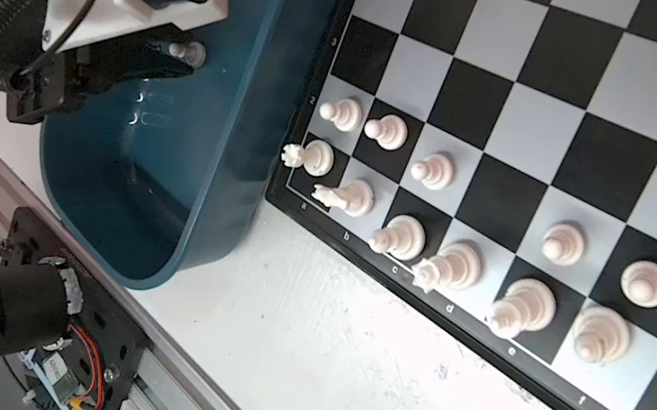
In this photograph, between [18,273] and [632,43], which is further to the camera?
[18,273]

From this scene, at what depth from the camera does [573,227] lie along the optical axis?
234 mm

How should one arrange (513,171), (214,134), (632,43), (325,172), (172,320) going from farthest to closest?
(172,320) > (214,134) > (325,172) > (513,171) > (632,43)

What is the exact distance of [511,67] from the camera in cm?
25.0

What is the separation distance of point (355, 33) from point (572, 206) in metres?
0.14

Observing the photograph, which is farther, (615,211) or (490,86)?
(490,86)

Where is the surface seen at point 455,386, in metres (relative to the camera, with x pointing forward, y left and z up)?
(0.286, -0.062, -0.083)

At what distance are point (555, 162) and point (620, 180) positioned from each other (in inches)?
1.00

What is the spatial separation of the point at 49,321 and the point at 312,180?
0.26m

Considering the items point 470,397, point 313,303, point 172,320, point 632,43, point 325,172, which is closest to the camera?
point 632,43

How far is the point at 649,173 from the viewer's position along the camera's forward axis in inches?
8.71

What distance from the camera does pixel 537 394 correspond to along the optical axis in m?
0.25

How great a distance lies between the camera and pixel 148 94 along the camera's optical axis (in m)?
0.41

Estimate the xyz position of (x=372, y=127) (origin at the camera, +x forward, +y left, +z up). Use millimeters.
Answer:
(265, -20, 35)

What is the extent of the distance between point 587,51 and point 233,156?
0.17 meters

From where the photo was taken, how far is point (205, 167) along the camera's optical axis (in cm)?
37.9

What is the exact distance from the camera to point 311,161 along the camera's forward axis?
301mm

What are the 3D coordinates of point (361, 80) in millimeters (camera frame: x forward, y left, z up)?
(293, -16, 61)

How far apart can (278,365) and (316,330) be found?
0.122 ft

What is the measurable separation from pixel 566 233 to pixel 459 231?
0.05 m

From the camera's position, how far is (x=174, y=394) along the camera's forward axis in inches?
15.82

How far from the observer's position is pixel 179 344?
1.314 ft

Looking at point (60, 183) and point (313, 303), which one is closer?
point (313, 303)
